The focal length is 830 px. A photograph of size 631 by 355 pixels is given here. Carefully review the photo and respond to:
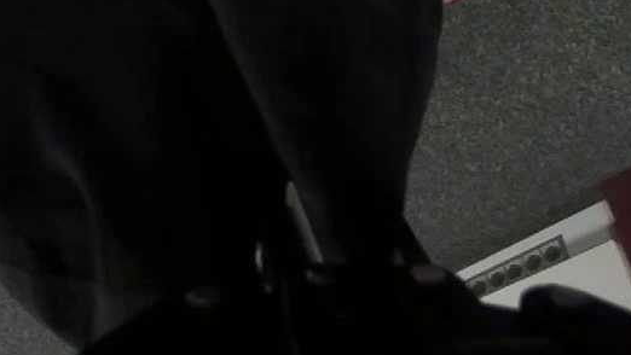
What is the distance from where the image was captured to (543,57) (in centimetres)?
171.3

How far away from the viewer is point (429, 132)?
6.047 ft

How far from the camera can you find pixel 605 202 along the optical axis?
2.023m

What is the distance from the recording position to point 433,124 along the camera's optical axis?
1.825 metres

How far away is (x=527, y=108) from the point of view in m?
1.812

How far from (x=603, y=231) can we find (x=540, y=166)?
7.75 inches

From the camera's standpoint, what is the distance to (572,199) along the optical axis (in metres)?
2.045

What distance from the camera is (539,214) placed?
207.6 cm

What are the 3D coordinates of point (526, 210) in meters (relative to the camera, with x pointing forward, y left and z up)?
(2.065, -0.480, -0.075)

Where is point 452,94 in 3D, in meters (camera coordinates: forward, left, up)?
(1.764, -0.271, 0.172)

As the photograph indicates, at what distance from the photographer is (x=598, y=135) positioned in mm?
1892

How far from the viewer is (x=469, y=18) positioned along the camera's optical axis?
1.623 metres

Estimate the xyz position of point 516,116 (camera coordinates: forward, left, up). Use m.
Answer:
(1.827, -0.409, 0.130)

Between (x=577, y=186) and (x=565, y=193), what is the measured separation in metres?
0.033
